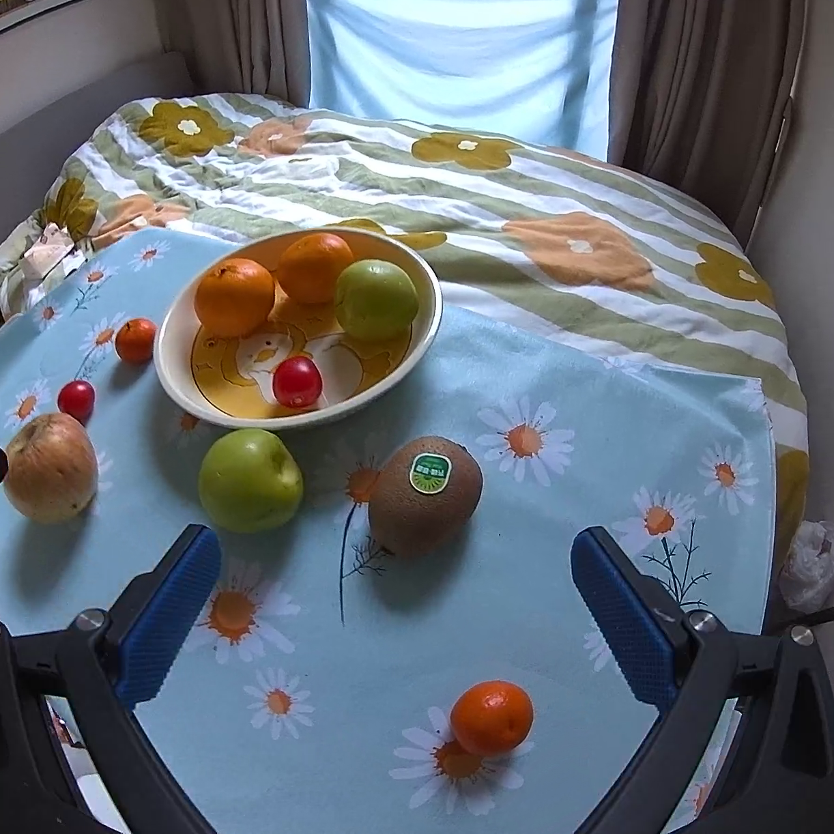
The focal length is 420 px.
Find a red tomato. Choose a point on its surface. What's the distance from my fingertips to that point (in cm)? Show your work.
Where the fingertips would meet: pixel (396, 528), depth ≈ 12.9 cm
Red tomato: pixel (297, 382), depth ≈ 23.6 cm
Ahead = object depth - fingertip depth = 23.6 - 12.9 = 10.7 cm
Right of the fingertips ≈ -5.6 cm
Down from the fingertips ≈ -5.4 cm
Distance = √(ahead² + right² + down²) = √(10.7² + (-5.6)² + (-5.4)²) = 13.2 cm
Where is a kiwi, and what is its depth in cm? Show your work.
Position in the image: (426, 490)
Opposite edges: (388, 550), (458, 445)
Span in pixels = √((458 - 388)² + (550 - 445)²) = 126 px
True span ≈ 6.2 cm
Depth = focal length × true span / span in pixels = 420 × 6.2 / 126 = 20.7 cm
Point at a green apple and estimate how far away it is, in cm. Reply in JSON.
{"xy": [248, 478], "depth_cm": 18.4}
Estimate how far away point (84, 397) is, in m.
0.254
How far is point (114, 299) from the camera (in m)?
0.351
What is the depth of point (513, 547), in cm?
20.7
